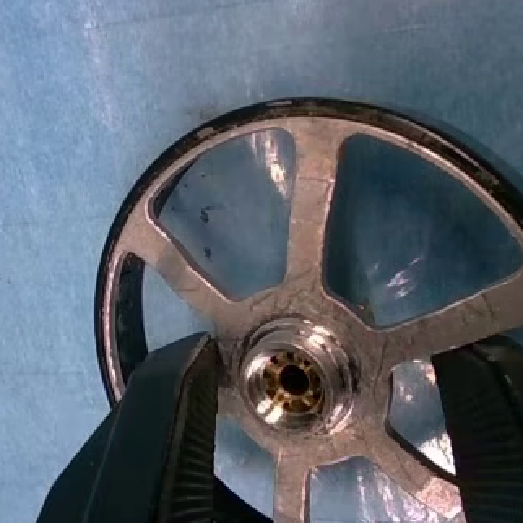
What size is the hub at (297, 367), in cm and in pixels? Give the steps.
Physical size ≈ 1.8 cm
Edges: (297, 319), (297, 429)
Size in the image = 429 - 319 = 110 px
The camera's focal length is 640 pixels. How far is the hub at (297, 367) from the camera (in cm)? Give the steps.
Depth = focal length · physical size / size in the image = 640 · 1.8 / 110 = 10.5 cm
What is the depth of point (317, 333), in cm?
9.9
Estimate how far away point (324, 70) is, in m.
0.103
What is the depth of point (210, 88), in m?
0.108
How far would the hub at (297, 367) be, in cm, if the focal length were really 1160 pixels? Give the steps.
Depth = focal length · physical size / size in the image = 1160 · 1.8 / 110 = 19.0 cm
